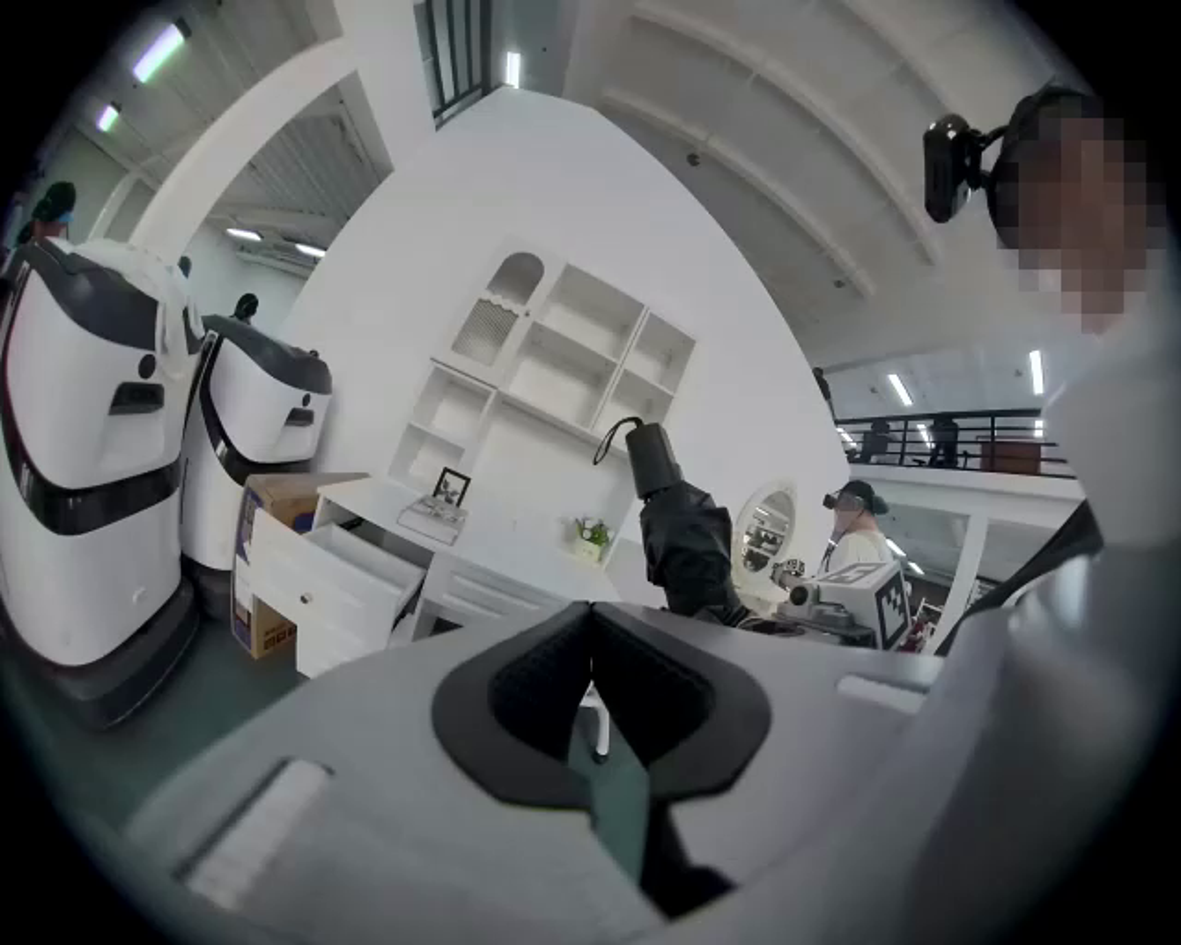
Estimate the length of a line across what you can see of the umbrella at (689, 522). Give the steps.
Real span: about 6.1 cm
Edges: (641, 535), (727, 513)
Apparent span = sqrt((727 - 641)^2 + (535 - 513)^2) = 89 px
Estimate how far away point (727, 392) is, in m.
1.584
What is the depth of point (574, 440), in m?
1.378
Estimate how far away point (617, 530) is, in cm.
120.0
